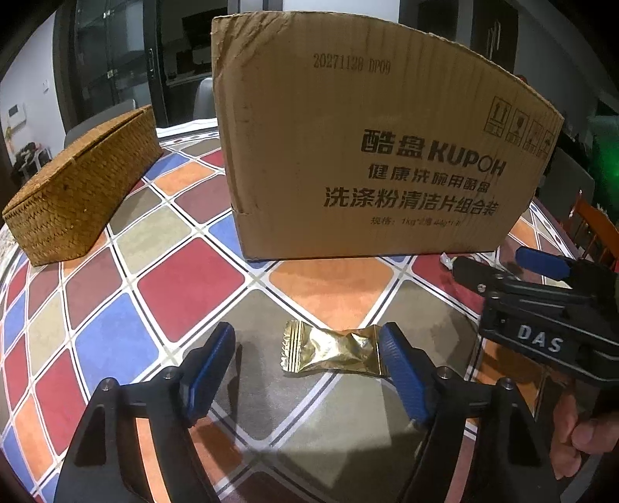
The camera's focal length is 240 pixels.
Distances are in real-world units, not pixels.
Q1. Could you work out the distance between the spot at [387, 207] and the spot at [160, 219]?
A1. about 20.0 centimetres

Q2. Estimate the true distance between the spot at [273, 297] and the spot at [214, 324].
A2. about 4.1 centimetres

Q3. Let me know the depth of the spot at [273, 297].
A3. about 14.6 centimetres

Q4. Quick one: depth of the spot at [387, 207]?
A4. about 13.1 centimetres

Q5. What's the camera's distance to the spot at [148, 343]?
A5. about 11.9 centimetres

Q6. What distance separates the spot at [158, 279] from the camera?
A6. about 15.2 centimetres

